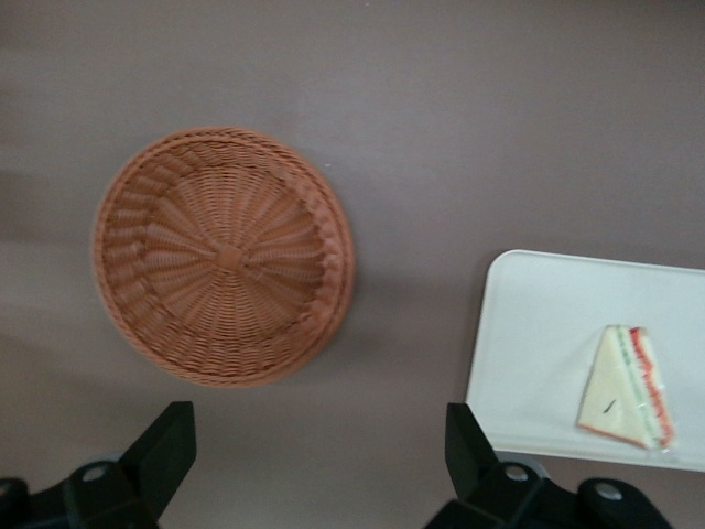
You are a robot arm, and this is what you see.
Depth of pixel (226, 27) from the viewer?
The camera is 18.9 in from pixel (226, 27).
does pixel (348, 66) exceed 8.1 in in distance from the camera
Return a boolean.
True
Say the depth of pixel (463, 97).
Pixel (463, 97) sits about 19.4 in away.
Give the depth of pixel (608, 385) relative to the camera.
About 21.4 in.
